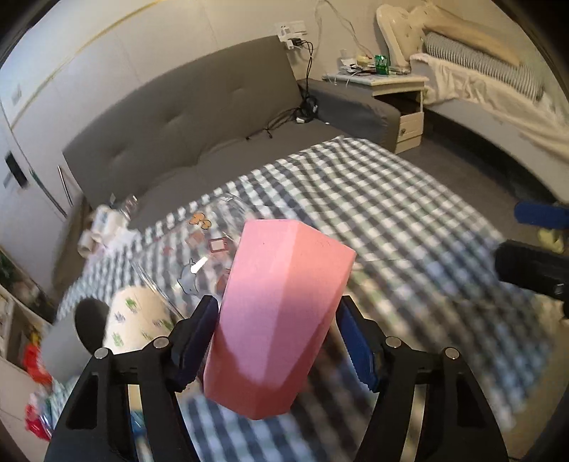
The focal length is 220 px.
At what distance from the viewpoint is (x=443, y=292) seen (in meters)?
0.13

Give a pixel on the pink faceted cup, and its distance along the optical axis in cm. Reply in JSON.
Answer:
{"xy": [280, 319], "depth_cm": 9.0}

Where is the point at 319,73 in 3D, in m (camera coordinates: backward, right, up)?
(-0.921, 0.237, 0.934)

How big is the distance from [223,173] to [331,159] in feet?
1.82

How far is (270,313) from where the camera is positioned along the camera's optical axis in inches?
3.62

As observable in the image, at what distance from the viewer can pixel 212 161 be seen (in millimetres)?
821

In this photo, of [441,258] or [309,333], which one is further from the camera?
[441,258]

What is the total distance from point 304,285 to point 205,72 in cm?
100.0

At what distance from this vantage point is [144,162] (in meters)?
0.80

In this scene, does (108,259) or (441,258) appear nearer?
(441,258)

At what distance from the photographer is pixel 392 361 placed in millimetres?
62

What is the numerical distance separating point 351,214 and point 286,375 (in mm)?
157

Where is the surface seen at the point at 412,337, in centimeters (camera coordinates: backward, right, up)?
(-11.8, 9.2, -6.4)

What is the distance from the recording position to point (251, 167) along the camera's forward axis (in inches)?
27.68

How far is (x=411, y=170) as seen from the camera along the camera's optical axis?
21.7 centimetres

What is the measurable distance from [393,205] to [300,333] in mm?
166

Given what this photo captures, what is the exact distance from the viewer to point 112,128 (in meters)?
0.67

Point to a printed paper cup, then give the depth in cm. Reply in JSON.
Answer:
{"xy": [136, 319], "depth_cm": 11.9}

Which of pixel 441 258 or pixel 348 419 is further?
pixel 441 258

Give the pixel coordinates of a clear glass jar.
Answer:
(213, 245)
